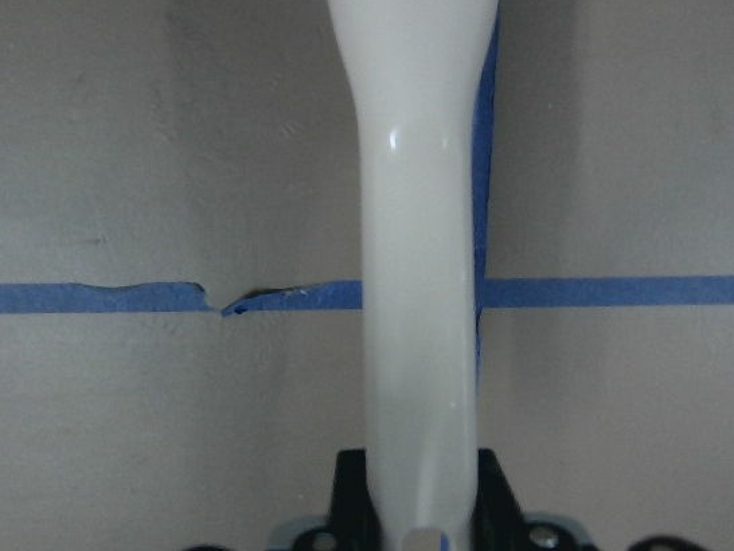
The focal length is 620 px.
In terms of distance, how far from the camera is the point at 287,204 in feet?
0.620

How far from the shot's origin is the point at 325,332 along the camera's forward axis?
20.3 cm

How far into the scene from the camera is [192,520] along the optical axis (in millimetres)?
226

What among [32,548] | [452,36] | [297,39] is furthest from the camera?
[32,548]

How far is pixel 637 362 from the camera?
0.210m

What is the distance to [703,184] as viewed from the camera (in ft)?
0.626

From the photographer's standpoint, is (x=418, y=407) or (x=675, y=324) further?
(x=675, y=324)

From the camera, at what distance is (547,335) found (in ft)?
0.674

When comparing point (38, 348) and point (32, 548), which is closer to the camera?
point (38, 348)

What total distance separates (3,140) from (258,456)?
12.8cm

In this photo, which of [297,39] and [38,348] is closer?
[297,39]

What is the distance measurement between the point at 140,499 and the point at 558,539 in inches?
6.38

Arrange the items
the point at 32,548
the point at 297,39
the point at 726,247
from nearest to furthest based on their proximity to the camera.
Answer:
the point at 297,39 → the point at 726,247 → the point at 32,548

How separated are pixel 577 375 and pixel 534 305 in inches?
1.21

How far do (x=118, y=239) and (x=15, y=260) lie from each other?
0.033 m

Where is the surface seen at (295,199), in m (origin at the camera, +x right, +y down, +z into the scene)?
(-0.022, -0.023, 0.189)

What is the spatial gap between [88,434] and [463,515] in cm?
14.4

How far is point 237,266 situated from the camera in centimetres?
19.5

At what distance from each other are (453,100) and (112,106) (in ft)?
0.358

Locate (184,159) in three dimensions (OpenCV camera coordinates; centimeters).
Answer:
(-5.4, -3.4, 18.4)

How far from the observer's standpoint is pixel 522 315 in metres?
0.203

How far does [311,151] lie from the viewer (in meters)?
0.184

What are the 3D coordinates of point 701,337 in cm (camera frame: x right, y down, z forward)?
(11.1, 2.1, 20.8)
